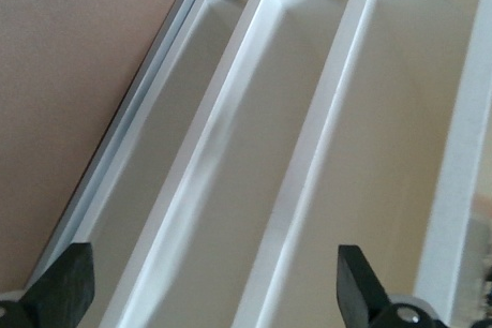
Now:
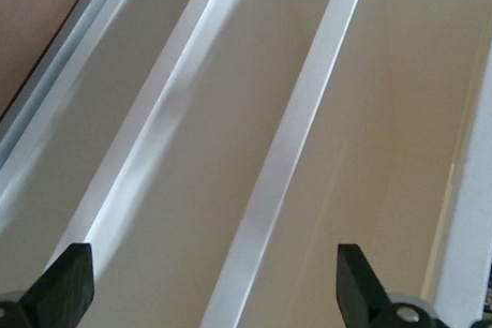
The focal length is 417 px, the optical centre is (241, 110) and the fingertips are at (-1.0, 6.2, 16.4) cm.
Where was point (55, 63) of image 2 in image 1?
[126, 116]
